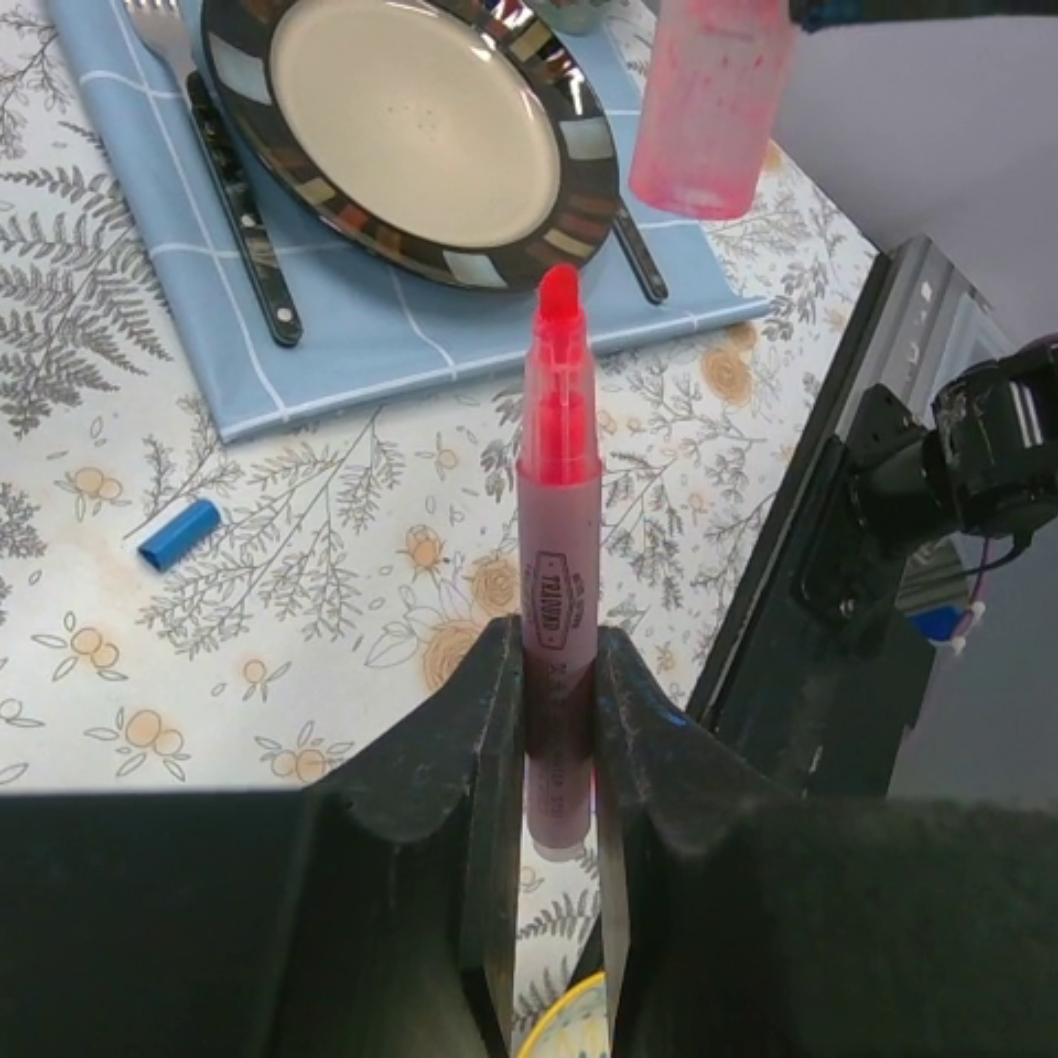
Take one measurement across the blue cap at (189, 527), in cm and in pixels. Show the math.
Actual size ≈ 3.1 cm
Endpoints: (148, 561), (215, 507)
Apparent size = sqrt((215 - 148)^2 + (561 - 507)^2) = 86 px
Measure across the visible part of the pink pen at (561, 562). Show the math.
Actual size ≈ 1.0 cm
Endpoints: (523, 562), (598, 562)
Apparent size = 598 - 523 = 75 px
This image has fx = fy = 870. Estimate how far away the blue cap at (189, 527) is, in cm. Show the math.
Distance from the camera = focal length * actual size / apparent size = 870 * 3.1 / 86 = 31.4 cm
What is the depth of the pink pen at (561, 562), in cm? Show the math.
Distance from the camera = focal length * actual size / apparent size = 870 * 1.0 / 75 = 11.6 cm
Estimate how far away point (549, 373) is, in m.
0.101
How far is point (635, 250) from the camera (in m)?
0.512
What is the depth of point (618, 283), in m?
0.501
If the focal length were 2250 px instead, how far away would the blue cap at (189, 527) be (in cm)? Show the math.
Distance from the camera = focal length * actual size / apparent size = 2250 * 3.1 / 86 = 81.1 cm
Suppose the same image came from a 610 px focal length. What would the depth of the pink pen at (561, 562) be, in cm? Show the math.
Distance from the camera = focal length * actual size / apparent size = 610 * 1.0 / 75 = 8.1 cm
